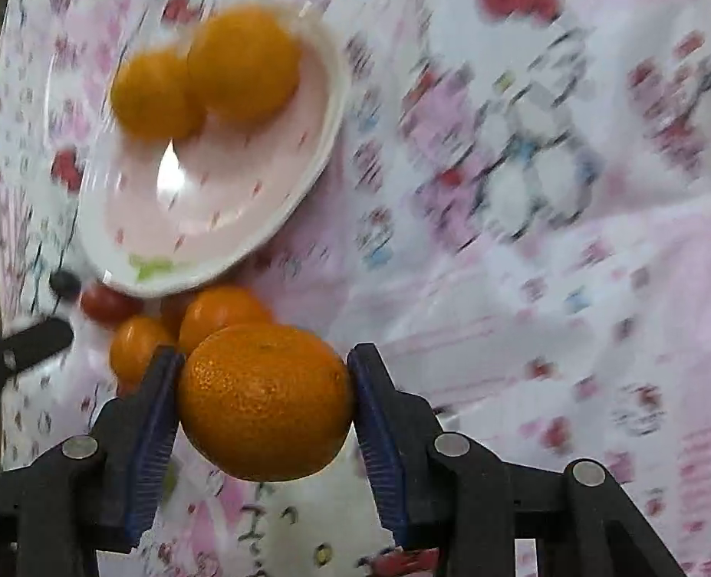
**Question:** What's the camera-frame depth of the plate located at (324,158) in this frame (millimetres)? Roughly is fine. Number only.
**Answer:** 201

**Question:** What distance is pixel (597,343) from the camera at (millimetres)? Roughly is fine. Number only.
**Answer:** 152

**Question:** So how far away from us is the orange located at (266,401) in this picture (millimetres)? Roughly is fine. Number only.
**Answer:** 93

